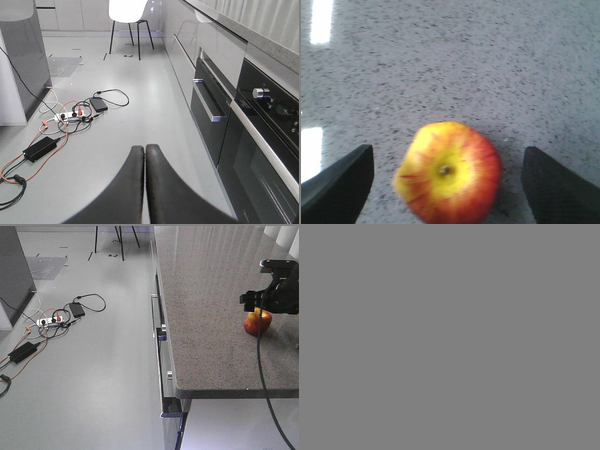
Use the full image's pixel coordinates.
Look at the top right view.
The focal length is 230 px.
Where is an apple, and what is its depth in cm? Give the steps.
Location: (450, 174)
Endpoints: (406, 153), (494, 199)
Size in pixels = √((494 − 406)² + (199 − 153)²) = 99 px
Actual size ≈ 5.8 cm
Distance = focal length × actual size ÷ size in pixels = 230 × 5.8 ÷ 99 = 13.5 cm
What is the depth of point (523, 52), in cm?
24.0
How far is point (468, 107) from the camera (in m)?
0.22
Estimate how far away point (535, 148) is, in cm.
11.0
